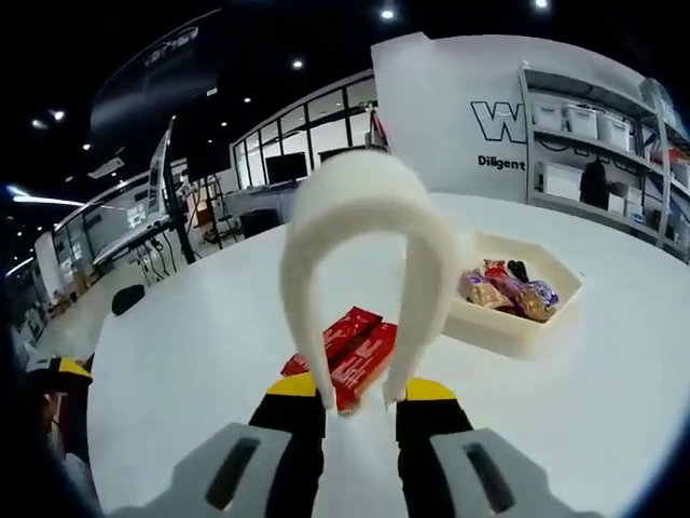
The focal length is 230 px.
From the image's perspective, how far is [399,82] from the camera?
1.855m

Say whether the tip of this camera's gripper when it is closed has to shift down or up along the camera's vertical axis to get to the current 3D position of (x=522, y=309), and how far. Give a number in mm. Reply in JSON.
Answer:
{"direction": "up", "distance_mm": 22}

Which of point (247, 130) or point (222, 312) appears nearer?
point (222, 312)

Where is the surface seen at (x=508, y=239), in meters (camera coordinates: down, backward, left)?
(-0.048, -0.278, -0.220)

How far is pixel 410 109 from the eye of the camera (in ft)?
6.503

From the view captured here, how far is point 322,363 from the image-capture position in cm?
6.7

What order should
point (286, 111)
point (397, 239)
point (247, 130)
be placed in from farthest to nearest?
1. point (247, 130)
2. point (286, 111)
3. point (397, 239)

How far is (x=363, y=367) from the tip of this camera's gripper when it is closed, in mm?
26

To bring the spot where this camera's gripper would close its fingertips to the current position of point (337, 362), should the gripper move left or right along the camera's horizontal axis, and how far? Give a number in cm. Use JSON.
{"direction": "left", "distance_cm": 2.6}

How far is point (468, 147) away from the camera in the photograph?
1869mm

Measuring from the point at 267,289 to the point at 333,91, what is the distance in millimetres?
4010

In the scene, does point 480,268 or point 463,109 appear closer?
point 480,268

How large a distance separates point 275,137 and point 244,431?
534.0 cm

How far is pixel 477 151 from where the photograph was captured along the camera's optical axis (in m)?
1.839

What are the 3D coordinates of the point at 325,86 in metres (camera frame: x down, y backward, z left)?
(-3.122, -2.859, 0.560)

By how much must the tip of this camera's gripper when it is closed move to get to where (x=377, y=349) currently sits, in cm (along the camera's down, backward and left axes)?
(0.3, -3.6, -0.4)

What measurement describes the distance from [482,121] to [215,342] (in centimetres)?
255.0

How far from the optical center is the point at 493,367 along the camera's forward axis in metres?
0.150

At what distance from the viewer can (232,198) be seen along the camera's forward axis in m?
3.731

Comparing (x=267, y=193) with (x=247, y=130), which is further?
(x=247, y=130)

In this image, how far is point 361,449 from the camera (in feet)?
0.361

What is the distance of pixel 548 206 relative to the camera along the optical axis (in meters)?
1.408

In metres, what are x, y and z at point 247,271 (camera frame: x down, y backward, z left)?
(-0.001, -0.354, 0.189)

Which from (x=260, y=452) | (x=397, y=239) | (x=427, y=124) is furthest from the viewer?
(x=427, y=124)

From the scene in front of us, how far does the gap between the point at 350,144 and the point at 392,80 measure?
1.453 metres

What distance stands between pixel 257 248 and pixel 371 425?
1.385 ft

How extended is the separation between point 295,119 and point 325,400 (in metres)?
4.789
